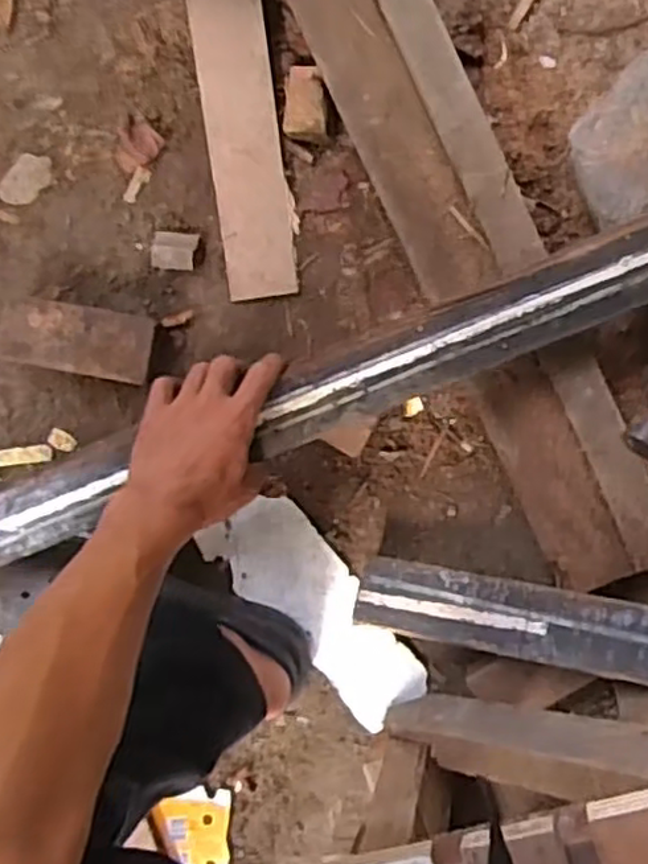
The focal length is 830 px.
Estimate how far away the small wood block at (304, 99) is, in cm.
68.3
